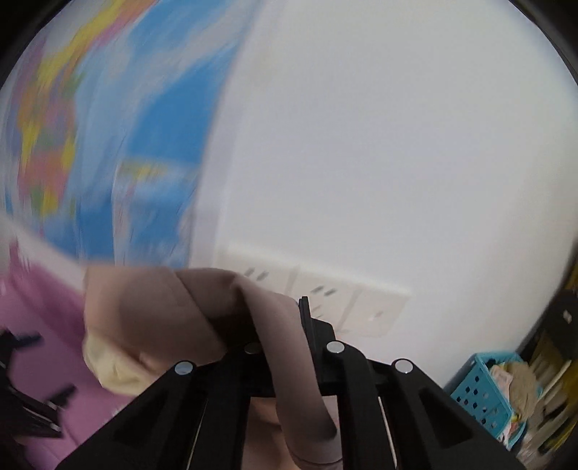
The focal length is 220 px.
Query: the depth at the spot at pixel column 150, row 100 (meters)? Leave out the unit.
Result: 0.20
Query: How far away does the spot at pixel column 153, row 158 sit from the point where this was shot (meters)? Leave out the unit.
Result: 0.22
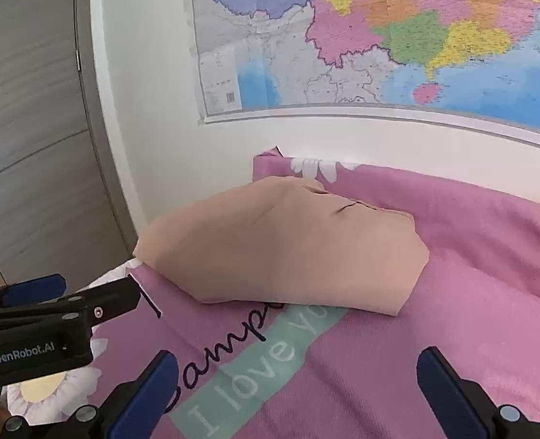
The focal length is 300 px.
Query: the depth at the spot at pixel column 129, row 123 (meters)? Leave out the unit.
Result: 0.96
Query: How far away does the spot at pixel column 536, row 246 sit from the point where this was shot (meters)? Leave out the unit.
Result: 0.25
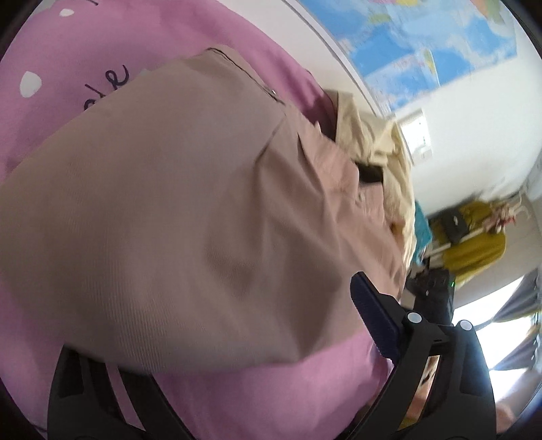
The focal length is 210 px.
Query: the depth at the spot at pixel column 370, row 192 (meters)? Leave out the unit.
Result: 0.34
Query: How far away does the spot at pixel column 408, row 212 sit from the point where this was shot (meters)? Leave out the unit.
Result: 0.37
